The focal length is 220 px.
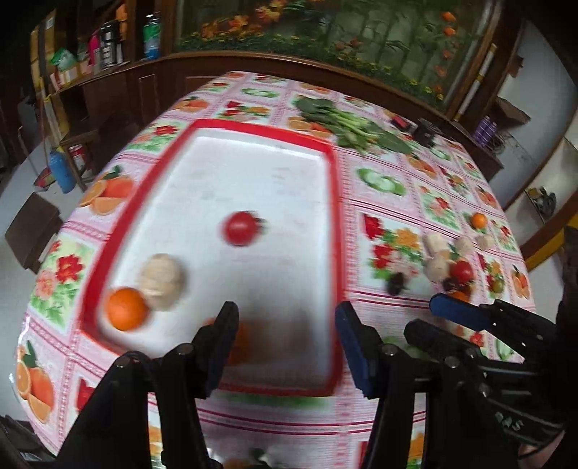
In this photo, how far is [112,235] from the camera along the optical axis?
0.494ft

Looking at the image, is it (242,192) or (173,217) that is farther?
(242,192)

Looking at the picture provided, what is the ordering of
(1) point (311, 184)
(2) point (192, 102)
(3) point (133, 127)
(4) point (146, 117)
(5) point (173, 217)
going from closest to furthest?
(5) point (173, 217) < (1) point (311, 184) < (2) point (192, 102) < (3) point (133, 127) < (4) point (146, 117)

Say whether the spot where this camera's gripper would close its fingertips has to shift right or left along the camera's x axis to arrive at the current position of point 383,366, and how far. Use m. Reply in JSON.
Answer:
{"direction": "right", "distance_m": 0.036}

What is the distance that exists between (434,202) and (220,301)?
0.360 metres

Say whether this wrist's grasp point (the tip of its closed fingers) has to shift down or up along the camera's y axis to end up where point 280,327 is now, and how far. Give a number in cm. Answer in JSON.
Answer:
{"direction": "down", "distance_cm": 2.8}

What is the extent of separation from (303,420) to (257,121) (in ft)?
1.350

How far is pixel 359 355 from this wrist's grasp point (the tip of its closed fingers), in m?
0.061

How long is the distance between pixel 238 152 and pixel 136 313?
0.760 ft

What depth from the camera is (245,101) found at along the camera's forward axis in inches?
14.83

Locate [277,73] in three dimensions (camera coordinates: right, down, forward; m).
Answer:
(-0.047, -0.936, 0.910)

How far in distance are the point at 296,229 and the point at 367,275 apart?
0.280 ft

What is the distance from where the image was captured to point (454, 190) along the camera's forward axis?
1.205ft

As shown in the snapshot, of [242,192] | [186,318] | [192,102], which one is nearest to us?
[186,318]

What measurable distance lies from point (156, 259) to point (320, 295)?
0.456ft

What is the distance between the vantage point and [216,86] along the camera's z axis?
1.287 feet

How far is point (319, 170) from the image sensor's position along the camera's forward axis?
28.4 cm

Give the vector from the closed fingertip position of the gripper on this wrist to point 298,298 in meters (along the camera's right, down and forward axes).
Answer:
(0.011, 0.008, 0.055)

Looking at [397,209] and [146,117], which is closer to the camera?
[397,209]

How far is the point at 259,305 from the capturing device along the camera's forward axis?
0.175m

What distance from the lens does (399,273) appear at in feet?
0.675

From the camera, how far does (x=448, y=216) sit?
30.6 cm

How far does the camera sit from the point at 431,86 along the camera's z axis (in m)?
0.862

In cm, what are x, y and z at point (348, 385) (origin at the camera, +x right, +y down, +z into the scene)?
(5.1, 11.3, 15.3)

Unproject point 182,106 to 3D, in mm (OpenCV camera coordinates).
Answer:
(-192, -264, 319)

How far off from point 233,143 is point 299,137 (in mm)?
93

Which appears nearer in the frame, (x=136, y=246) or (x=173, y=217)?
(x=136, y=246)
